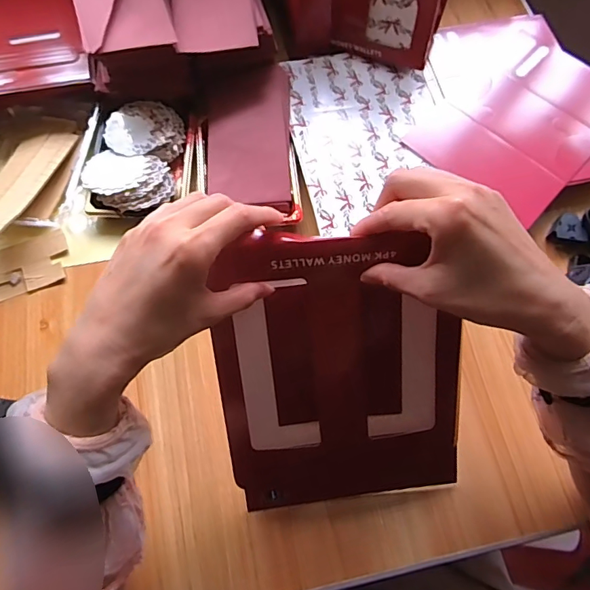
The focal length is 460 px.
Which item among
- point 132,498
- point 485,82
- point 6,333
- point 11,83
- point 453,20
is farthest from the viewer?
point 453,20

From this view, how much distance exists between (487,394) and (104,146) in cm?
50.1

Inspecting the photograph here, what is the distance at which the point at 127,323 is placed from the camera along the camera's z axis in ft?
0.89

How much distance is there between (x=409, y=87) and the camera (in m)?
0.57

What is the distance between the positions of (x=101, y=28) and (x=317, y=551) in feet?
1.84

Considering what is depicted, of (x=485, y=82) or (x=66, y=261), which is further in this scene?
(x=485, y=82)

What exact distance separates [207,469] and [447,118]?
0.48 meters

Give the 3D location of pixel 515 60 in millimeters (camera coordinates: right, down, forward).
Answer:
(280, -298, 581)

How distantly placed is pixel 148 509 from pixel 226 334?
0.19 meters

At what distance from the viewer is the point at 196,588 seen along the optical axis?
0.39 m

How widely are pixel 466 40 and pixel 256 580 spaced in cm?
66.8

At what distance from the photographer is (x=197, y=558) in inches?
15.75

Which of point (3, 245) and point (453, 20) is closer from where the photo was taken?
point (3, 245)

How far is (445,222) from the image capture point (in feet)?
0.88

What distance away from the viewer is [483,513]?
16.41 inches

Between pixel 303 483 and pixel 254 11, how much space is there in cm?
51.1

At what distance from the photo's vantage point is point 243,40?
51.3 centimetres

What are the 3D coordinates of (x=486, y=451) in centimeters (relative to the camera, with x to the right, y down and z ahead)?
(18.3, 14.9, 43.7)

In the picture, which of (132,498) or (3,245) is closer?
(132,498)

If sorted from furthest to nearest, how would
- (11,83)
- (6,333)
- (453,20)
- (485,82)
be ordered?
1. (453,20)
2. (485,82)
3. (11,83)
4. (6,333)

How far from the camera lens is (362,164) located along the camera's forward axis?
1.718 feet

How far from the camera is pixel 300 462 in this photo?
416 millimetres

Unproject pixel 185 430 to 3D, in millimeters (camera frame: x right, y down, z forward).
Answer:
(-106, 131, 442)
